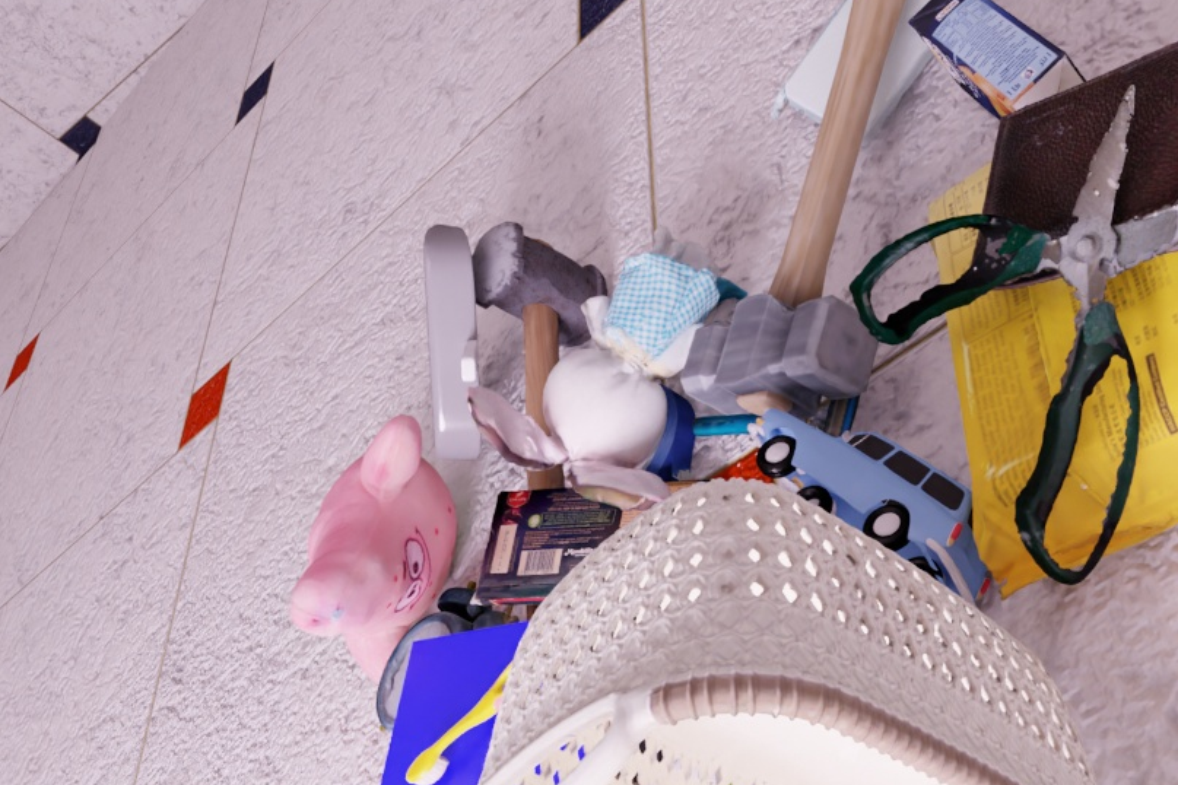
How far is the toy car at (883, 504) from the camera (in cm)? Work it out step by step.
Edges: (750, 429), (989, 579)
Actual size ≈ 13.9 cm
Size in pixels = √((989 − 750)² + (579 − 429)²) = 282 px
Focal length ≈ 1340 px
Distance = focal length × actual size / size in pixels = 1340 × 13.9 / 282 = 66.0 cm
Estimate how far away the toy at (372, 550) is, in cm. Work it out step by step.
Edges: (421, 432), (290, 619)
Actual size ≈ 15.5 cm
Size in pixels = √((421 − 290)² + (619 − 432)²) = 228 px
Distance = focal length × actual size / size in pixels = 1340 × 15.5 / 228 = 91.1 cm
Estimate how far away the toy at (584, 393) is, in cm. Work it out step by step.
Edges: (501, 454), (717, 276)
Actual size ≈ 17.0 cm
Size in pixels = √((717 − 501)² + (454 − 276)²) = 280 px
Distance = focal length × actual size / size in pixels = 1340 × 17.0 / 280 = 81.4 cm
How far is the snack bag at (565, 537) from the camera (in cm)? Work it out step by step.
Edges: (493, 512), (639, 512)
Actual size ≈ 8.7 cm
Size in pixels = 639 − 493 = 146 px
Distance = focal length × actual size / size in pixels = 1340 × 8.7 / 146 = 79.8 cm
